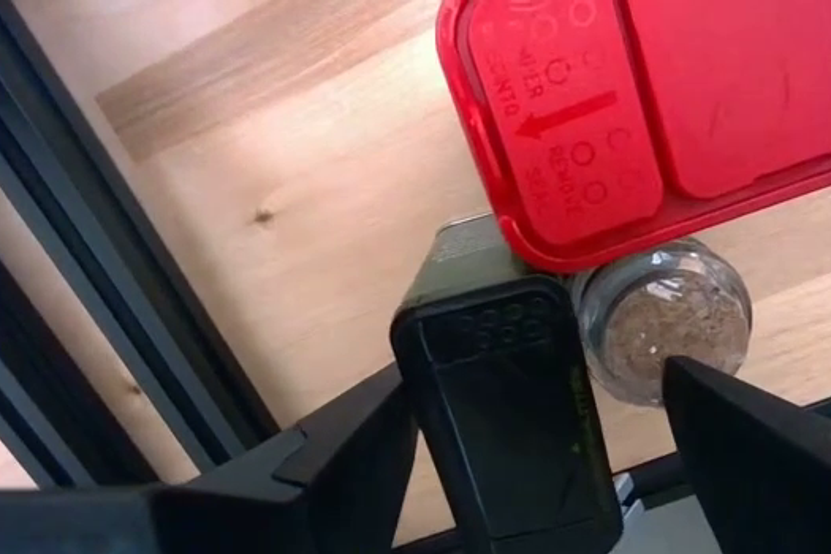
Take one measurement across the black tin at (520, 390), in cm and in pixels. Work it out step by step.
True span ≈ 3.1 cm
Endpoints: (417, 414), (585, 376)
Apparent span = √((585 − 417)² + (414 − 376)²) = 172 px
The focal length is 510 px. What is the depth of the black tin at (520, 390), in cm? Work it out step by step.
Distance = focal length × true span / apparent span = 510 × 3.1 / 172 = 9.2 cm
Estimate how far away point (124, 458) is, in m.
0.186
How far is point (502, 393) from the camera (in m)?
0.092
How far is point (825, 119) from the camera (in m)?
0.074
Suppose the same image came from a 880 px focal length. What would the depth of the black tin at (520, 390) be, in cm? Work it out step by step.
Distance = focal length × true span / apparent span = 880 × 3.1 / 172 = 15.9 cm
